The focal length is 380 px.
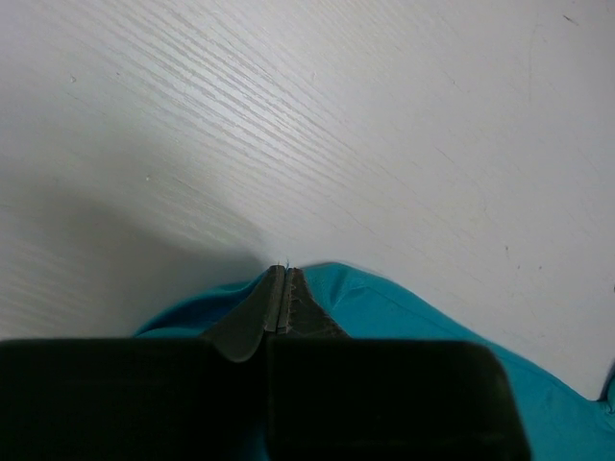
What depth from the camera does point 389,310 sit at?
0.20 metres

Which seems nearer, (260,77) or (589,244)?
(260,77)

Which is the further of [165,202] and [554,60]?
[554,60]

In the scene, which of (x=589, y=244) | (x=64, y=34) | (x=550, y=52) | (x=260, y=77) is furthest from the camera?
(x=589, y=244)

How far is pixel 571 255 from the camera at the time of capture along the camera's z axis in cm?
25.1

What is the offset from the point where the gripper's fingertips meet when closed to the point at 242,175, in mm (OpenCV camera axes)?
(-19, -42, 11)

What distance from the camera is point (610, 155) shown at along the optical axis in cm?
23.9

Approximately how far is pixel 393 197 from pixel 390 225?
14 millimetres

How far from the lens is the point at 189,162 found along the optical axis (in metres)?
0.15

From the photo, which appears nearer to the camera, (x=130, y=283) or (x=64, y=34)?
(x=64, y=34)

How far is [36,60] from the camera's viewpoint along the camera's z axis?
126 millimetres

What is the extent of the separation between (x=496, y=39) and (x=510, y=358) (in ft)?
0.66

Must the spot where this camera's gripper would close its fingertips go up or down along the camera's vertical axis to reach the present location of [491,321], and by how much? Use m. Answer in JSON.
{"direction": "down", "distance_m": 0.039}

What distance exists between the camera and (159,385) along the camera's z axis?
3.2cm

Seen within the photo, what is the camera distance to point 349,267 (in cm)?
19.0

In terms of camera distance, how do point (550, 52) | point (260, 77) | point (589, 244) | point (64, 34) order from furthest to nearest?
point (589, 244) > point (550, 52) > point (260, 77) > point (64, 34)

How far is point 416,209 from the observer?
19.6cm

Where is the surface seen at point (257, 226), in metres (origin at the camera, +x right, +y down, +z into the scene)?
(-0.019, -0.004, 0.168)

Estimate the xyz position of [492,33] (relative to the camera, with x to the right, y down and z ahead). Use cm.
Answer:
(9.6, -10.0, 18.6)

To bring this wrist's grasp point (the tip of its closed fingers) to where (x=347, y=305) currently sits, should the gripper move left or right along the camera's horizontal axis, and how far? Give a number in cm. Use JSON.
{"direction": "right", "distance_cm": 3.0}

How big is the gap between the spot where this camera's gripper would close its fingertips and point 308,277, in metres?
0.03

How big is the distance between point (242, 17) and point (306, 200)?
0.256 ft

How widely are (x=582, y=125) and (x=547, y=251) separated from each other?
0.08m

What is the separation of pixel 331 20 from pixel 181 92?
0.07 meters

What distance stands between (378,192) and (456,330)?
0.349 ft

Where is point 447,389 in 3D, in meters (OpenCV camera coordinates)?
(0.012, 0.013, 0.031)

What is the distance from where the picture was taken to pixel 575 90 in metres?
0.21
